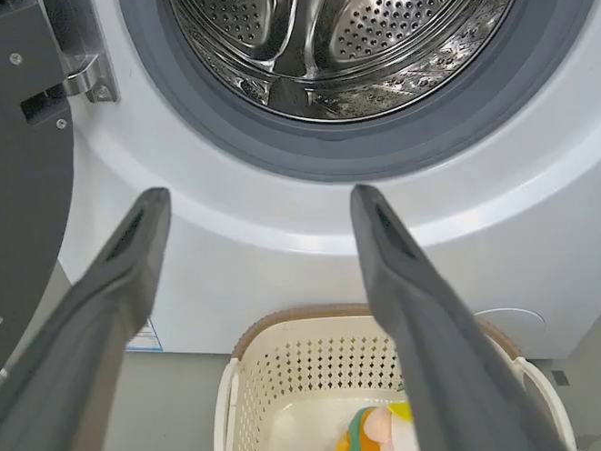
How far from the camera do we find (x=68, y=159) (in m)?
0.325

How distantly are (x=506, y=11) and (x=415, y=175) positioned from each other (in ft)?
0.522

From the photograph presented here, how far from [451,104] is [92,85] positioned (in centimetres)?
31.1

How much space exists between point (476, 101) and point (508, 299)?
245 mm

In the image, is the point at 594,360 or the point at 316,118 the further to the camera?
the point at 594,360

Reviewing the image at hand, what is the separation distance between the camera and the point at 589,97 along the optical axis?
35.9cm

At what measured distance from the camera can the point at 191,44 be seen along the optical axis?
0.385 meters

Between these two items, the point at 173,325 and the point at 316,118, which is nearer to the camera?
the point at 316,118

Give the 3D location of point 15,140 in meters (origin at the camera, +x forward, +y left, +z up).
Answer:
(0.279, 0.194, 0.056)

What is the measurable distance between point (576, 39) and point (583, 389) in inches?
18.78

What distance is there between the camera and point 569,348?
59.1cm

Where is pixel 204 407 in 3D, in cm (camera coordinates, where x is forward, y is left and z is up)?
(59.6, 12.9, -23.7)

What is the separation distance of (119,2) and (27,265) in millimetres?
211

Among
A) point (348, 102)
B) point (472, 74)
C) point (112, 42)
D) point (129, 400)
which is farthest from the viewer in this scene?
point (129, 400)

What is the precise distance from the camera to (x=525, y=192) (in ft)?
1.372

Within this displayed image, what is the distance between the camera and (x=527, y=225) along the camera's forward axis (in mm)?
433

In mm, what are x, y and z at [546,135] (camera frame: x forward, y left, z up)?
(386, -210, 77)

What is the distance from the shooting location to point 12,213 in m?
0.297

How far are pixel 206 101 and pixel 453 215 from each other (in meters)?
0.261

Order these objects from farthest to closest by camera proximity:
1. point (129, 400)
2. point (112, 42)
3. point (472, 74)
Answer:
point (129, 400)
point (472, 74)
point (112, 42)

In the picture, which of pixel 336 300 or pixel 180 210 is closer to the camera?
pixel 180 210

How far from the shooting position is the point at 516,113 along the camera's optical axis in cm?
37.5

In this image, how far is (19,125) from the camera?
0.910ft
